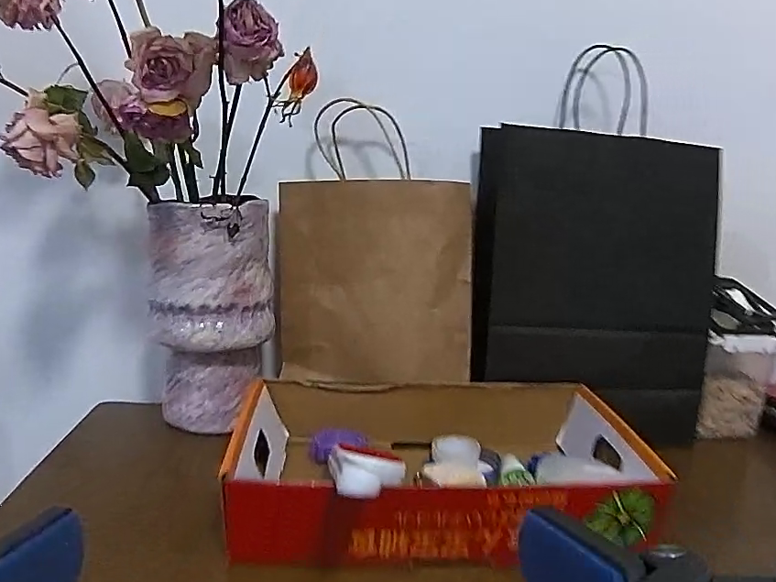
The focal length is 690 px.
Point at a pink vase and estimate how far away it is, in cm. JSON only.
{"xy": [212, 316], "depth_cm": 65.8}
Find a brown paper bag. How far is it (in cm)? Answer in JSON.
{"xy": [369, 255], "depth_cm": 69.8}
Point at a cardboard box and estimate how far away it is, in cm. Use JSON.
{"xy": [283, 507], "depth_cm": 45.0}
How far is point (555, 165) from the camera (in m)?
0.622
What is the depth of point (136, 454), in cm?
64.8
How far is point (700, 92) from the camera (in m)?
0.678
